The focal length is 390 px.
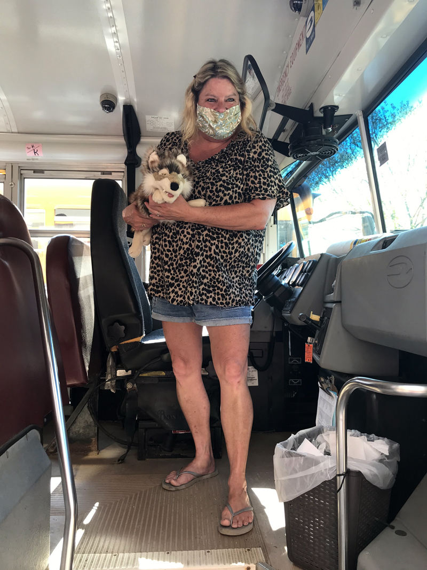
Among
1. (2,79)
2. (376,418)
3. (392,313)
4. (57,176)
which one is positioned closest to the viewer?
(392,313)

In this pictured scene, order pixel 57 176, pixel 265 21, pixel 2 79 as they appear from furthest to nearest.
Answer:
pixel 57 176 > pixel 2 79 > pixel 265 21

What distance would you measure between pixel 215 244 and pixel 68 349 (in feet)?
2.72

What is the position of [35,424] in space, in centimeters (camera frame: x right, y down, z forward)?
(-49, 39, 107)

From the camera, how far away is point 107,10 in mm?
2422

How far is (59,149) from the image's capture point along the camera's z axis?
11.2 ft

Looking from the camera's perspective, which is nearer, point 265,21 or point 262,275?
point 262,275

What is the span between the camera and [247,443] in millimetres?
1405

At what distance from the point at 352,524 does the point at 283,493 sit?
7.5 inches

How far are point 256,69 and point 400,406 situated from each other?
2002mm

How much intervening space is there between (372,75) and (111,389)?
72.7 inches

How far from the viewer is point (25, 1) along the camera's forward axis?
236cm

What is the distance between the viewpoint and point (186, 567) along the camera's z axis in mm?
1079

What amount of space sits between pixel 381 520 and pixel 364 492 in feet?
0.56

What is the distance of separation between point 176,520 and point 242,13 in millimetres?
2704

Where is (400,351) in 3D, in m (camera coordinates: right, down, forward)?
(0.69, 0.25, 1.44)

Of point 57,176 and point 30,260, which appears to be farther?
point 57,176

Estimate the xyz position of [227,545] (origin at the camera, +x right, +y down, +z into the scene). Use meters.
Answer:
(0.04, 0.79, 1.18)

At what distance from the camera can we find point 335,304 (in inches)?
52.2

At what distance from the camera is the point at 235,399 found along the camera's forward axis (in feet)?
4.59

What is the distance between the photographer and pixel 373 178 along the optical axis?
82.0 inches

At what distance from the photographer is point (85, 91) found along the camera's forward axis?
3006mm

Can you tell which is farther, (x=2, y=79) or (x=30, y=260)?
(x=2, y=79)
